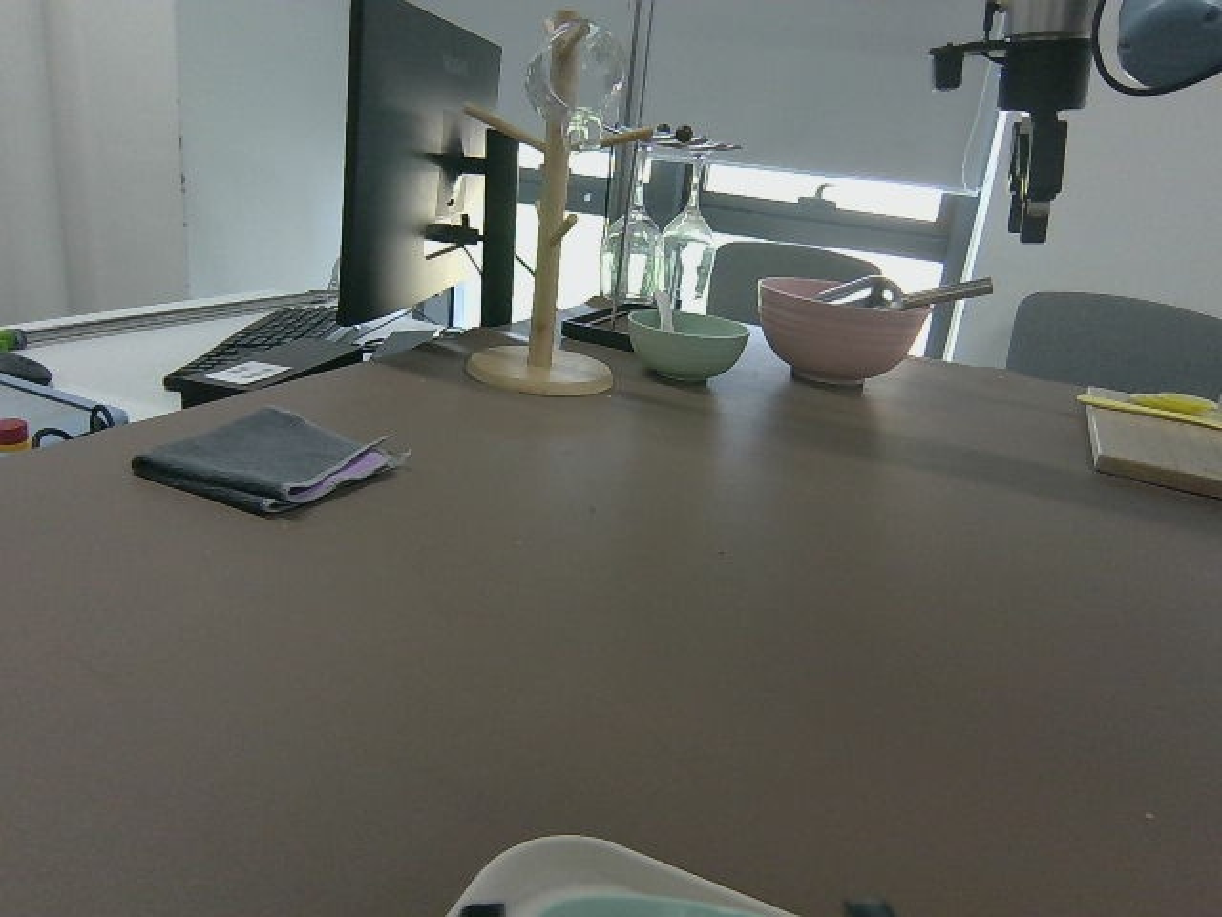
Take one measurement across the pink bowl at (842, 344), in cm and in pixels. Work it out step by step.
True span ~ 16.6 cm
Edge pixels: (762, 325), (914, 340)
Span in the image = sqrt((914 - 762)**2 + (340 - 325)**2) = 153 px
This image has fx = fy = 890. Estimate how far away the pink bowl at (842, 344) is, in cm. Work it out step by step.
Depth = focal length * true span / span in the image = 890 * 16.6 / 153 = 96.6 cm
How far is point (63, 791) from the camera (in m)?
0.31
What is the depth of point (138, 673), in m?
0.38
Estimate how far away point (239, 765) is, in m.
0.33
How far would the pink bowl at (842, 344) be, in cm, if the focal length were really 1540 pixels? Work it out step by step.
Depth = focal length * true span / span in the image = 1540 * 16.6 / 153 = 167.1 cm
